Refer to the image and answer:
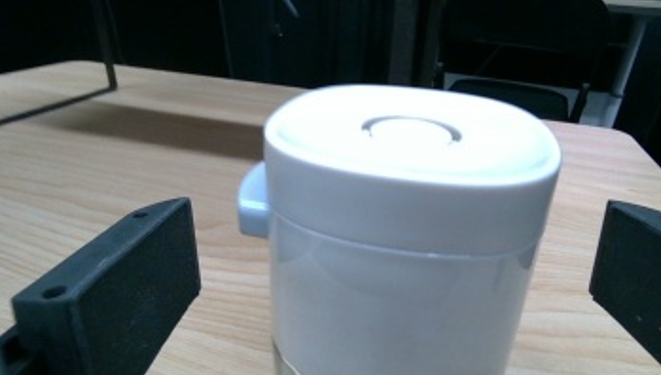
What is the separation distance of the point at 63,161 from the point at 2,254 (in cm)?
15.4

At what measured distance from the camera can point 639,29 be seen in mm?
1337

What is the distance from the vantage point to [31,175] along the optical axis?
0.381 m

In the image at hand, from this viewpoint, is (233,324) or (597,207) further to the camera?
(597,207)

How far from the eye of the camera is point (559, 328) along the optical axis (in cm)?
22.5

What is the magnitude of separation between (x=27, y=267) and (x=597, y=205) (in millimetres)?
435

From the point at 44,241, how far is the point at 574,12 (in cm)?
111.9

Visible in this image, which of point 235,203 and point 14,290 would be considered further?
point 235,203

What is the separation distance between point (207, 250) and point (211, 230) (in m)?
0.027

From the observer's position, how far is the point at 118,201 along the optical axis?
13.46 inches

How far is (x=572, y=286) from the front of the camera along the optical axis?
0.839 feet

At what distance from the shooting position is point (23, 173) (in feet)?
1.258

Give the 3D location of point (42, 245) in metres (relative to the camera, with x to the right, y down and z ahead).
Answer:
(-0.192, 0.039, 0.288)

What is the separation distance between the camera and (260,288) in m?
0.253

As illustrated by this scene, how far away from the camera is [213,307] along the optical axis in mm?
238

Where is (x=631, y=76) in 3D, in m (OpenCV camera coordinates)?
(1.130, -0.416, 1.456)

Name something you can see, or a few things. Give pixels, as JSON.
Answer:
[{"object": "white-lidded canister", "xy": [411, 239]}]
